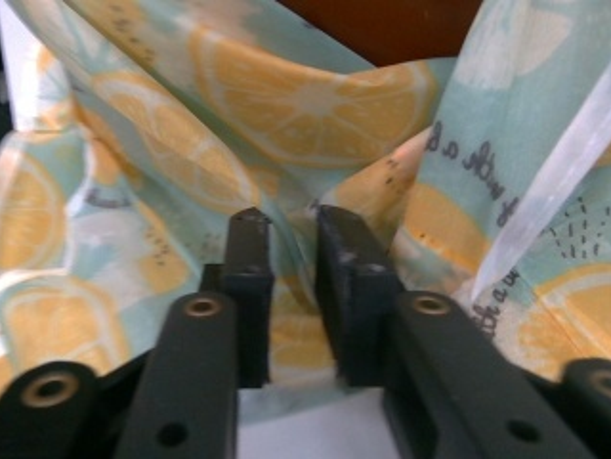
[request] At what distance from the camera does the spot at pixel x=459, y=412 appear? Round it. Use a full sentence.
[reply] Seen from the camera, the spot at pixel x=459, y=412 lies at a depth of 5 cm.
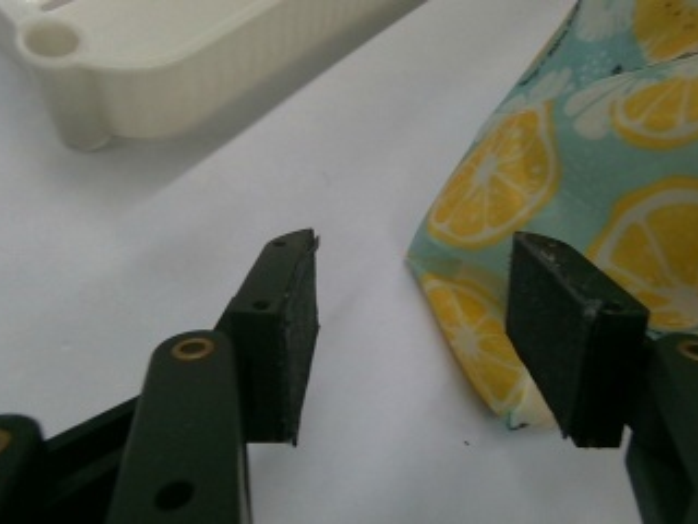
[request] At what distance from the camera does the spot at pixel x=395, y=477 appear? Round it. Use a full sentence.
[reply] Seen from the camera, the spot at pixel x=395, y=477 lies at a depth of 14 cm.
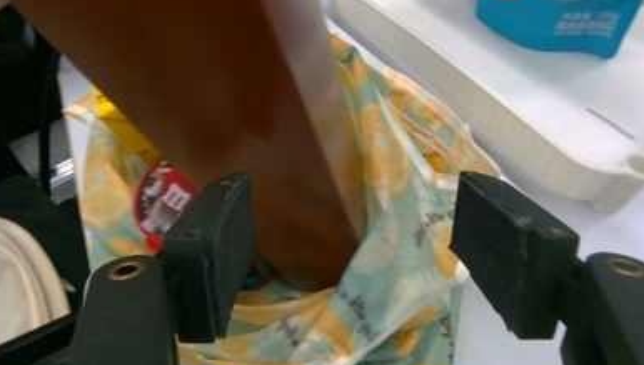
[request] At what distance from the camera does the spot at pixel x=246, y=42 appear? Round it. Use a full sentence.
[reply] Seen from the camera, the spot at pixel x=246, y=42 lies at a depth of 8 cm.
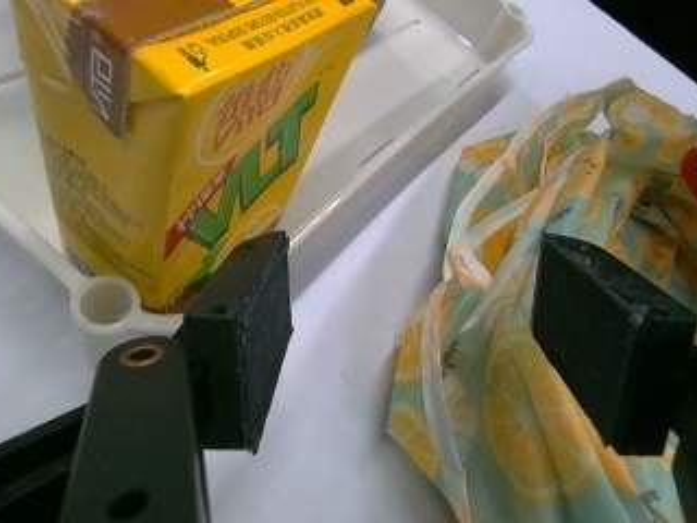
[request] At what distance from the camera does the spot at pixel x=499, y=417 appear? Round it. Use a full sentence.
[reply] Seen from the camera, the spot at pixel x=499, y=417 lies at a depth of 15 cm.
